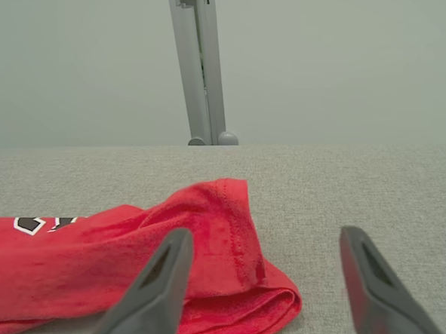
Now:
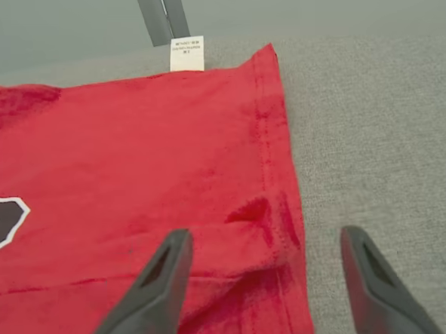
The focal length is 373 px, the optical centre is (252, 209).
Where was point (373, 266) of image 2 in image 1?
on the gripper
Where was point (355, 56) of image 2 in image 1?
[383, 205]
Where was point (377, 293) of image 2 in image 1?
on the gripper
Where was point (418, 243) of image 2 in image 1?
out of view
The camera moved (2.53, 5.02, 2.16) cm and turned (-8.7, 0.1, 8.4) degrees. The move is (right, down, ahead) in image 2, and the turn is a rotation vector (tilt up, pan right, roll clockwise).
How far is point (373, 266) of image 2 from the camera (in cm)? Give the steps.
Same point in image 1: it moves with the camera, so can't triangulate
Depth: about 9.3 cm
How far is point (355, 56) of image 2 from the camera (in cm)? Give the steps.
Same point in image 1: (383, 205)
Lens distortion: small
Corrected for the turn = (383, 205) rotated by (8.7, -0.1, -8.4) degrees = (378, 129)
Shift in y = 129 - 56 = 73 px
Pixels from centre = 129 - 209 = -80 px
Depth = (focal length * move down - pixels from centre * move ahead) / shift = (373 * 5.02 - (-80) * 2.16) / 73 = (1872.46 - (-172.8)) / 73 = 2045.26 / 73 = 28.0 cm
